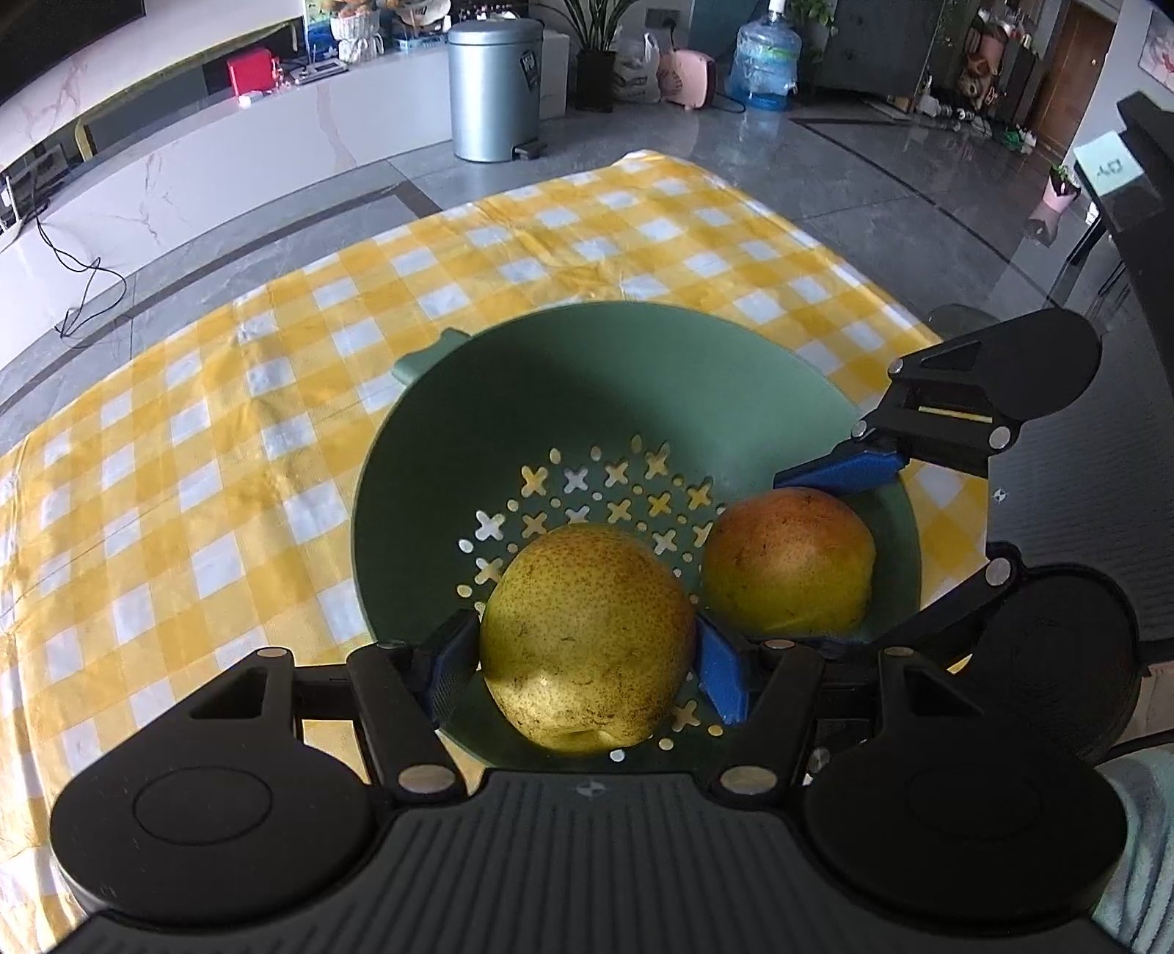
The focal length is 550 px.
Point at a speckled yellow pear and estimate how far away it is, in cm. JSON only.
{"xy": [587, 638], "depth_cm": 12.2}
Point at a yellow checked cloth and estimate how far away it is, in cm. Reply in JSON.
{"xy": [219, 439], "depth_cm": 27.4}
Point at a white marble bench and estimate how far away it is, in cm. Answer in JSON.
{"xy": [183, 183], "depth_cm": 96.2}
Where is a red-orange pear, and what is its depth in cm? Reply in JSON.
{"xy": [788, 561], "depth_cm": 16.9}
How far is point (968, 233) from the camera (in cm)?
145.4
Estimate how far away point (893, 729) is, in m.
0.065
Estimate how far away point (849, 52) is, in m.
1.773
